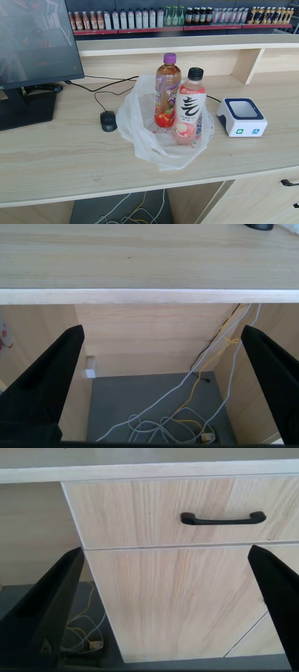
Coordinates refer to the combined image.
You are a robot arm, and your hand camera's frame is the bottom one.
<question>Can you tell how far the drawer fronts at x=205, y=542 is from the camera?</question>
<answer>roughly 39.1 cm</answer>
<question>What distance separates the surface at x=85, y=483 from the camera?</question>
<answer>roughly 26.8 cm</answer>
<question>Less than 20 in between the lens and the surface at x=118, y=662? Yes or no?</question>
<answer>no</answer>
